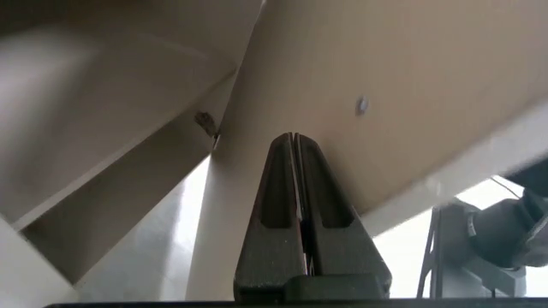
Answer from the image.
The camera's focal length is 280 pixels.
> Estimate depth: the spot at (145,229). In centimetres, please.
73.0 centimetres.
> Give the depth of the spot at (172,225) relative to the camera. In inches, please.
29.9 inches.
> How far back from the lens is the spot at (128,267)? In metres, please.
0.666 metres.
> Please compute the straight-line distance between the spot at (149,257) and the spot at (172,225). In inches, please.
3.9 inches.
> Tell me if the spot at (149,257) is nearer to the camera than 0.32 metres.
No.
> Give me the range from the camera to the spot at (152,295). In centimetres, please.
66.1 centimetres.
